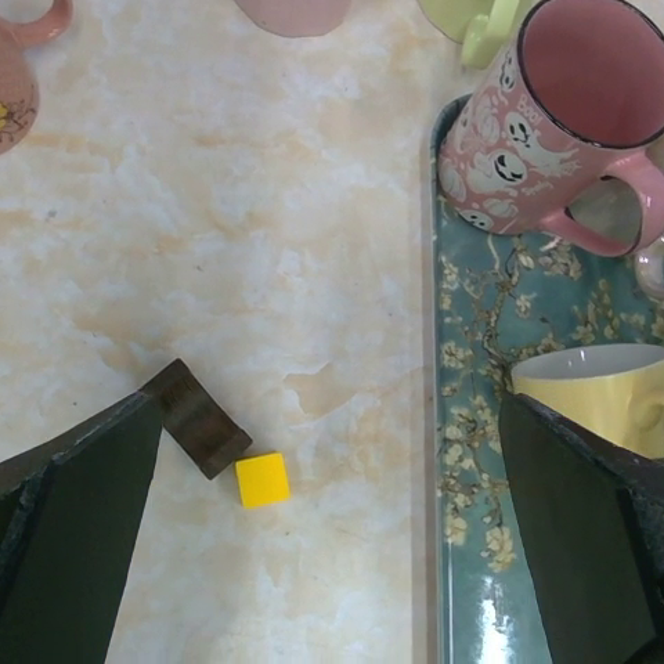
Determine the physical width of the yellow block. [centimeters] 2.6 cm.
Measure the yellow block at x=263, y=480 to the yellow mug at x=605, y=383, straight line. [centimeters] 17.6 cm.
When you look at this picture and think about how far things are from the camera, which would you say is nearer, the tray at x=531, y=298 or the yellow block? The yellow block.
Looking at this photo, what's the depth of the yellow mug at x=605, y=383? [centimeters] 28.1 cm.
